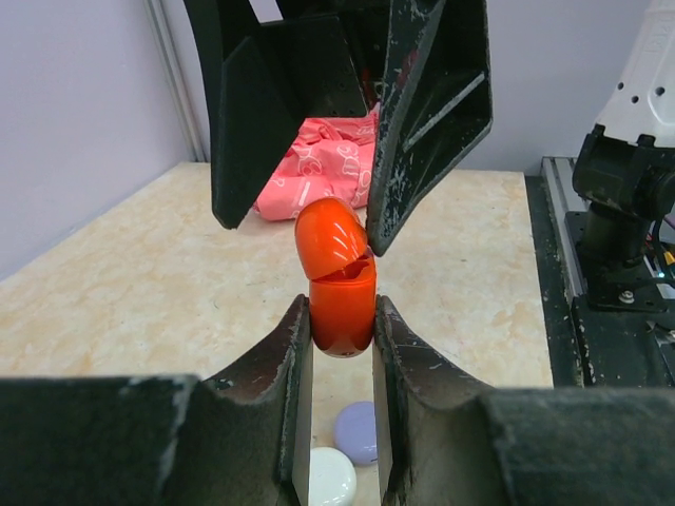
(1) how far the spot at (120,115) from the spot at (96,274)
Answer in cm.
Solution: They're about 34.3 centimeters apart.
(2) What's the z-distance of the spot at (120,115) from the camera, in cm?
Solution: That's 74.8 centimeters.
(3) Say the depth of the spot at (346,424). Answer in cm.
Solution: Roughly 32.1 centimeters from the viewpoint.
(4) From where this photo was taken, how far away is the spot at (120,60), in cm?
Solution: The camera is 73.5 centimeters from the spot at (120,60).
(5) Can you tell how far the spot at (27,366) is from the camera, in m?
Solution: It's about 0.430 meters away.
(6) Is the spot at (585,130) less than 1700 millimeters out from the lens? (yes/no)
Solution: yes
